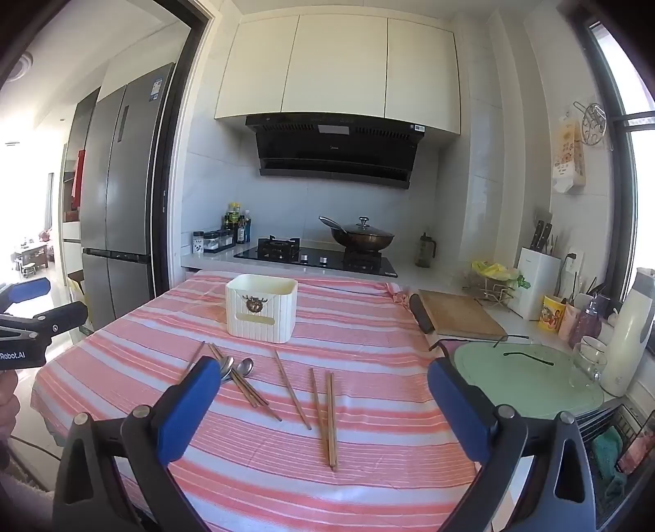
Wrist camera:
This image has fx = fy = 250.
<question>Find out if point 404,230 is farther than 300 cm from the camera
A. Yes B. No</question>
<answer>B</answer>
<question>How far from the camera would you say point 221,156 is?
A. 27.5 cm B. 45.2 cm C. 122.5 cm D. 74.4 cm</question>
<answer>C</answer>
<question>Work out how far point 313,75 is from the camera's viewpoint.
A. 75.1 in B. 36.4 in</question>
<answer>B</answer>
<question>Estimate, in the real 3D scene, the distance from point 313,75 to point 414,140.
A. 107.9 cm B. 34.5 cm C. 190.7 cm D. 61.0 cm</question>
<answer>D</answer>
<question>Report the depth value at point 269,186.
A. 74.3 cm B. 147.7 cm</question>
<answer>B</answer>
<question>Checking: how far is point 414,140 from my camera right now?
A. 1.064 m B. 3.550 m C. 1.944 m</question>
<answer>A</answer>
